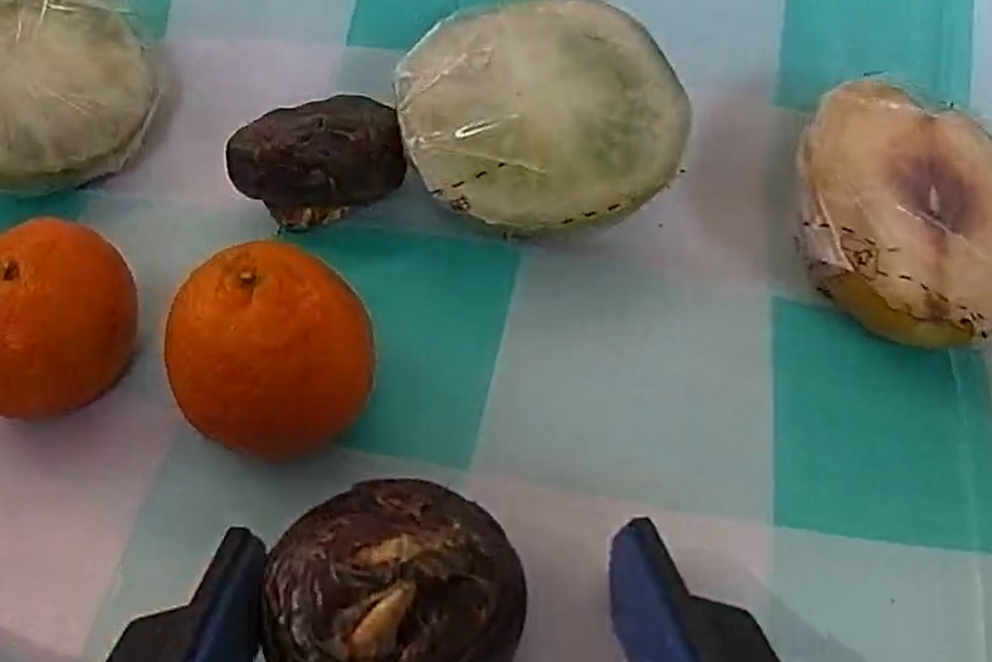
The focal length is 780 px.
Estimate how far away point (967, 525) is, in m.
0.126
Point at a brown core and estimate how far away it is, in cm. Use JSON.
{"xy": [953, 190], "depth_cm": 14.0}
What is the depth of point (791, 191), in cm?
17.4
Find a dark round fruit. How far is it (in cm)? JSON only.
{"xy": [392, 607], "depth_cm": 9.9}
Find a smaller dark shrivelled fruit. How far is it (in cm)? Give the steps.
Position in the image: (317, 160)
Edge pixels: (231, 182), (403, 144)
Apparent size = sqrt((403 - 231)**2 + (182 - 144)**2) = 176 px
Physical size ~ 3.8 cm
Depth = focal length * physical size / apparent size = 780 * 3.8 / 176 = 16.8 cm
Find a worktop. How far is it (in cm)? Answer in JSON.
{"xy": [887, 409], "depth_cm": 14.4}
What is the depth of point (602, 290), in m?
0.164
